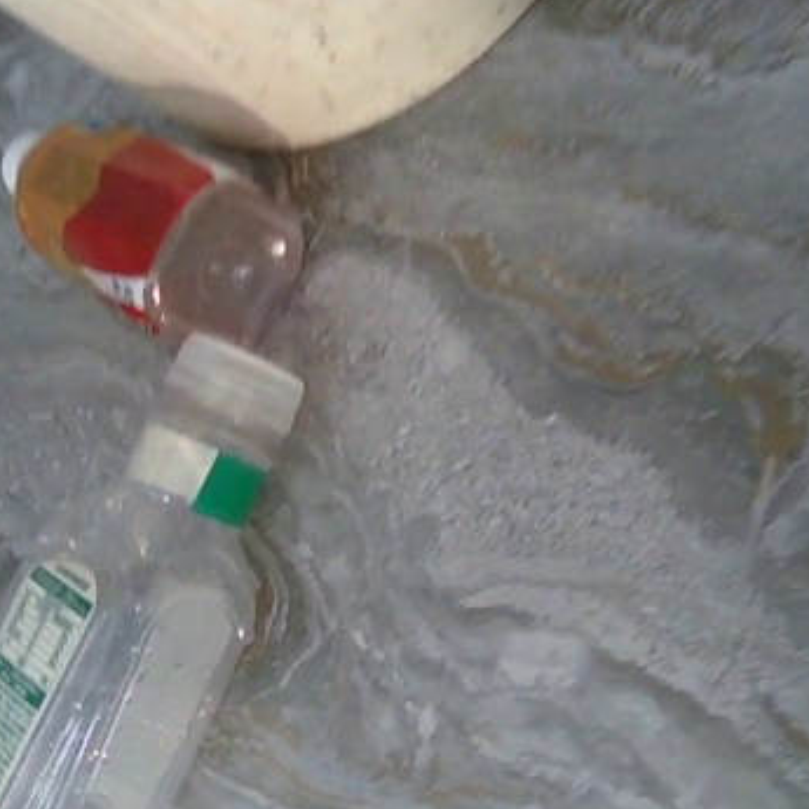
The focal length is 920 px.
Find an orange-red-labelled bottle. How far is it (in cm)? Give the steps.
Position in the image: (162, 228)
Opposite edges: (103, 294), (192, 151)
Span in pixels = sqrt((192 - 103)^2 + (294 - 151)^2) = 168 px
True span: about 5.3 cm
Depth = focal length * true span / span in pixels = 920 * 5.3 / 168 = 29.0 cm
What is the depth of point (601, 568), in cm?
23.8
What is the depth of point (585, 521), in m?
0.244
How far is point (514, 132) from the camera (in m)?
0.293
